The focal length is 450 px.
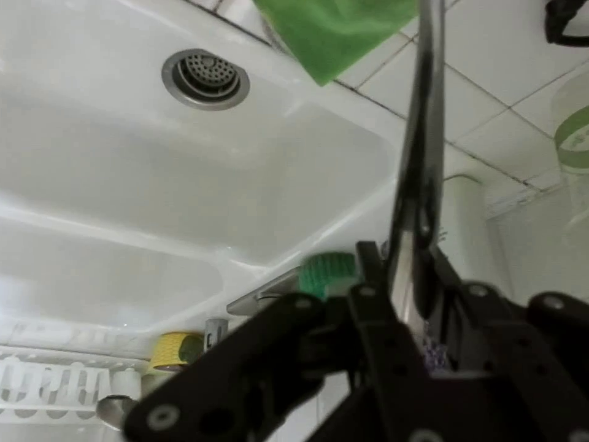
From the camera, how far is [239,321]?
0.878 m

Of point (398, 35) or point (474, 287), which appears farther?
point (398, 35)

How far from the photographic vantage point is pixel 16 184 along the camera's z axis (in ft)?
1.780

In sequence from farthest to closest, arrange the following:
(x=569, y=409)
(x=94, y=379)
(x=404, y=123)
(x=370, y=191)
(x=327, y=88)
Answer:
(x=94, y=379) > (x=370, y=191) > (x=404, y=123) > (x=327, y=88) > (x=569, y=409)

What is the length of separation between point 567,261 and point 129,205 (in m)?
0.526

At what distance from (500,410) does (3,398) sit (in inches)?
51.28

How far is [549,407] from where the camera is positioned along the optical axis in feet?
0.241

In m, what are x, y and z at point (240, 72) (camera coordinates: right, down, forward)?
(-0.069, -0.189, 0.577)

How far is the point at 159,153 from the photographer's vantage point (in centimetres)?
66.7

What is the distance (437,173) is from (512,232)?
380 millimetres

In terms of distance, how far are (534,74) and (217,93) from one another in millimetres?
409

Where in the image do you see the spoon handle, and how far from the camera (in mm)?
(428, 110), 143 mm

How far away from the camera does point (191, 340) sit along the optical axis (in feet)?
3.088

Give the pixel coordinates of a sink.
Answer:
(126,160)

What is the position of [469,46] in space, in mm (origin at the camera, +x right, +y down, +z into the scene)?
(116, -116, 294)

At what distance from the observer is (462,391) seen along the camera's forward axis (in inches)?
3.51

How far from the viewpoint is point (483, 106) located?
34.6cm

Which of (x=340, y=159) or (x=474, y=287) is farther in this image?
(x=340, y=159)

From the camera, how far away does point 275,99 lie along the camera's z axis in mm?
615
